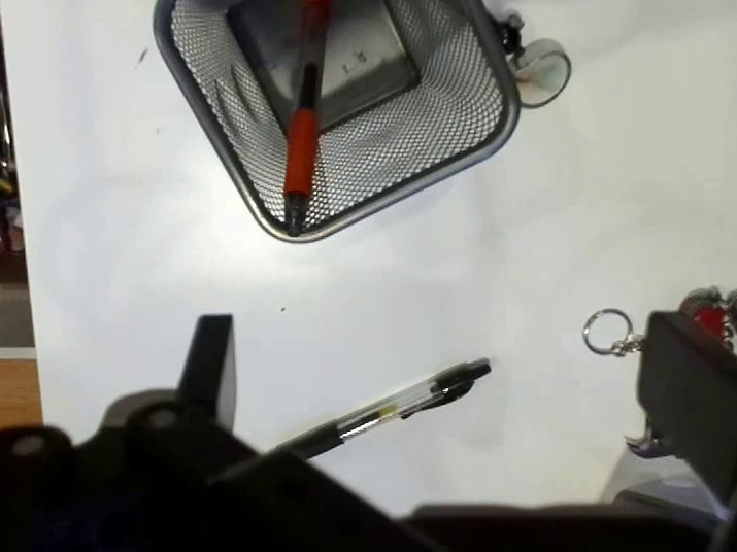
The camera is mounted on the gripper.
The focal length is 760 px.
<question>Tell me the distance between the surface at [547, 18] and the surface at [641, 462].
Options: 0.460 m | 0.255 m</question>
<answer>0.255 m</answer>
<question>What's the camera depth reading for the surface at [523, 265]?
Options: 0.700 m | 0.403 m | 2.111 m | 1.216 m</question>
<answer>0.403 m</answer>
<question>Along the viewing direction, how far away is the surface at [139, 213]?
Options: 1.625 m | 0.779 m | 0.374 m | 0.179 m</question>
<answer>0.374 m</answer>
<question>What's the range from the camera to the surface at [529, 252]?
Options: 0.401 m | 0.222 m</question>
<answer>0.401 m</answer>
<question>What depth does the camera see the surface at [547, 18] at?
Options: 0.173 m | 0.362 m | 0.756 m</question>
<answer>0.362 m</answer>
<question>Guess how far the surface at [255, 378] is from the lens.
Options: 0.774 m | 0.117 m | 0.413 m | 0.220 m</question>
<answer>0.413 m</answer>
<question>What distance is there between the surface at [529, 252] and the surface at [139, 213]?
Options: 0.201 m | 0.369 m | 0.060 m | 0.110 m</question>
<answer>0.201 m</answer>
